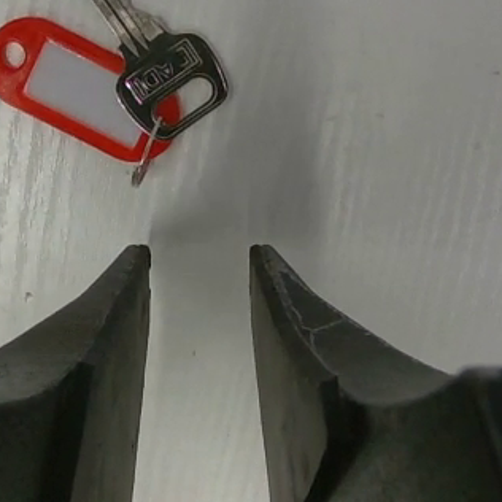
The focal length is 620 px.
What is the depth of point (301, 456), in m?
0.068
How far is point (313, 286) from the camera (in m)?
0.159
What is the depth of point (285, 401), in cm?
8.3
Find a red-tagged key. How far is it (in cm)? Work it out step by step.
Position in the image: (46, 72)
Opposite edges: (53, 124), (93, 43)
Apparent size = sqrt((93 - 53)^2 + (124 - 43)^2) = 90 px
Actual size ≈ 2.2 cm
Depth = focal length * actual size / apparent size = 620 * 2.2 / 90 = 15.2 cm
